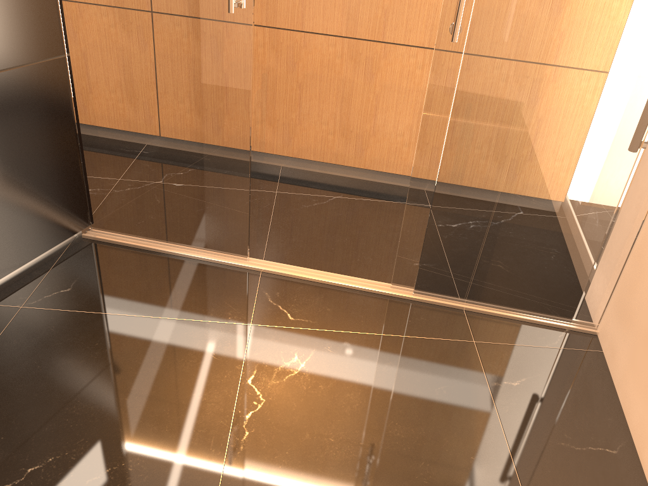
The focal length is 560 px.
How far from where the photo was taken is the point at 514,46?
2101mm

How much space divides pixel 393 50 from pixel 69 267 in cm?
220

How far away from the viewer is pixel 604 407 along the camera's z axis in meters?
2.24

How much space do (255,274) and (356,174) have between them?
138 centimetres

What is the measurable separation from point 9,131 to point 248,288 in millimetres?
1227

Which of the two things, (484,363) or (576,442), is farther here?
(484,363)

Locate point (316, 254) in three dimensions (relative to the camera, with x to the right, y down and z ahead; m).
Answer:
(-0.04, 0.06, 3.02)

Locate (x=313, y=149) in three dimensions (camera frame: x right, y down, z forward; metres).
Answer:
(-0.07, -0.64, 3.81)

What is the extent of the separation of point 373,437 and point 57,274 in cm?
168

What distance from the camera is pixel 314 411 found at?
2089 millimetres

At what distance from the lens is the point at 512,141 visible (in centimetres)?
228

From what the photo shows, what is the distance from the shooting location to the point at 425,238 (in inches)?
101

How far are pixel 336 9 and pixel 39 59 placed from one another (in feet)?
5.60

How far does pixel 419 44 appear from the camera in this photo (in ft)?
11.0

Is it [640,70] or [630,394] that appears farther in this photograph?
[630,394]

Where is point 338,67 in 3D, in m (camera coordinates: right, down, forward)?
(0.09, -1.10, 3.50)

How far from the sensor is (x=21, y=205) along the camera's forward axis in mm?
2515

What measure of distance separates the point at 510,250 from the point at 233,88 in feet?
4.66

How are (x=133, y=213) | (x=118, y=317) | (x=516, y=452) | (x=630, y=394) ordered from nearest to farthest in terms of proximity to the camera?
(x=516, y=452) < (x=630, y=394) < (x=118, y=317) < (x=133, y=213)

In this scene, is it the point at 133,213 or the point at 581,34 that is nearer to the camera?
the point at 581,34

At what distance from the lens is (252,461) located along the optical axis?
188 centimetres

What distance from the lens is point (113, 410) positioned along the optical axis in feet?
6.60

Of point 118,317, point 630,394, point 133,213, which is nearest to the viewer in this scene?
point 630,394
